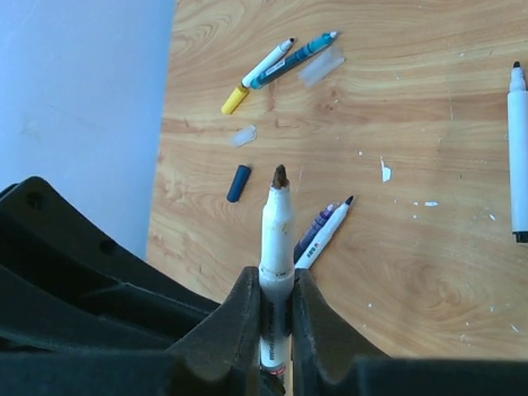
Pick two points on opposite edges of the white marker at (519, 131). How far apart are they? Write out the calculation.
Physical span ≈ 8.6 cm
Edges: (517, 62), (524, 242)
Apparent span = √((524 − 517)² + (242 − 62)²) = 180 px
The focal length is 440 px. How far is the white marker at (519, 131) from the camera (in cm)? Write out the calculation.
Distance = focal length × physical span ÷ apparent span = 440 × 8.6 ÷ 180 = 21.0 cm
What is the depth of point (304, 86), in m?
0.36
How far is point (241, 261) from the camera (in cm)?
43.1
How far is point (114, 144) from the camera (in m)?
0.69
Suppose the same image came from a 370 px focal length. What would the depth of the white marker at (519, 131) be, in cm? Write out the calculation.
Distance = focal length × physical span ÷ apparent span = 370 × 8.6 ÷ 180 = 17.7 cm
